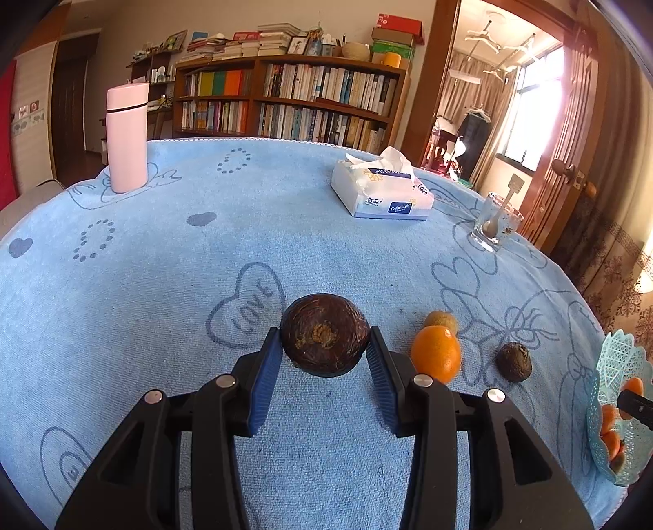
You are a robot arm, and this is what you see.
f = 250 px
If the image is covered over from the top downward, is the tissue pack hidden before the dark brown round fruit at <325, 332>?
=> yes
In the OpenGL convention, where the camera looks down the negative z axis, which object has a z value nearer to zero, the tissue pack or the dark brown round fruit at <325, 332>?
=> the dark brown round fruit
